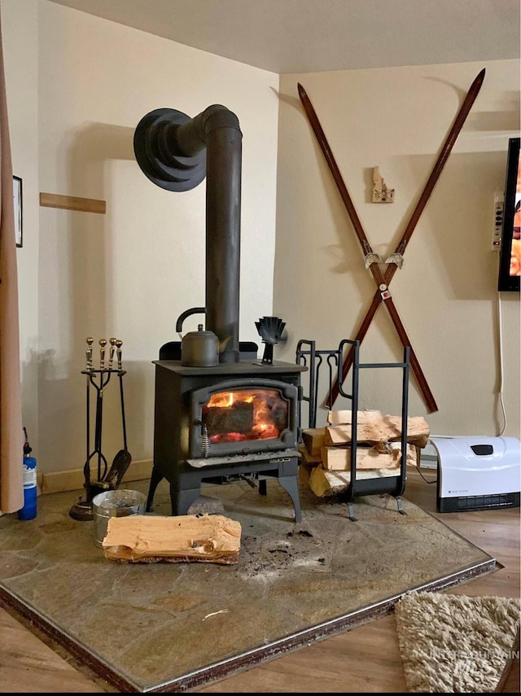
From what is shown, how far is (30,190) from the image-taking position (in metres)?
2.67

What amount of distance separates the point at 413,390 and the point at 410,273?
70 centimetres

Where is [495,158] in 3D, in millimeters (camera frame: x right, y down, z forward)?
(1342, -1084, 3205)

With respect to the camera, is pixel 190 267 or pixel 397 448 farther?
pixel 190 267

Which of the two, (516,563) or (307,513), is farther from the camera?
(307,513)

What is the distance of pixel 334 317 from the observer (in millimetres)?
3455

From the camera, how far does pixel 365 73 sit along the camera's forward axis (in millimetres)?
3332

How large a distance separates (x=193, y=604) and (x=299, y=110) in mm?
2838

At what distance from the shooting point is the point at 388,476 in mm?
2645

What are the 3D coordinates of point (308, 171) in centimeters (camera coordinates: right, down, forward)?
(30, -108, 344)

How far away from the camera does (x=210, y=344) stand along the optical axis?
234 centimetres

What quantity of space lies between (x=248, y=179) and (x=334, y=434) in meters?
1.67

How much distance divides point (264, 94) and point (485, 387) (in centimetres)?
219

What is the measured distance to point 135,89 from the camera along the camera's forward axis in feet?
9.74

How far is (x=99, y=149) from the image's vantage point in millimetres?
2891

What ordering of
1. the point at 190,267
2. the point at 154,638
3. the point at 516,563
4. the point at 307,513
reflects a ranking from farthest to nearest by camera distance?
the point at 190,267, the point at 307,513, the point at 516,563, the point at 154,638

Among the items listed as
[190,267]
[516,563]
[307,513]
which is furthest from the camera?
[190,267]

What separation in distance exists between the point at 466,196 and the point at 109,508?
101 inches

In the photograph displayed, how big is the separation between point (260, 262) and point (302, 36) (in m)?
1.25

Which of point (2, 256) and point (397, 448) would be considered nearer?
point (2, 256)

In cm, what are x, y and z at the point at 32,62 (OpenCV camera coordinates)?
(-107, -134, 263)

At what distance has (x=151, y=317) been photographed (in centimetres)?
310

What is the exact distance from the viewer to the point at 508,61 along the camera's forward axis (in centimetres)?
314
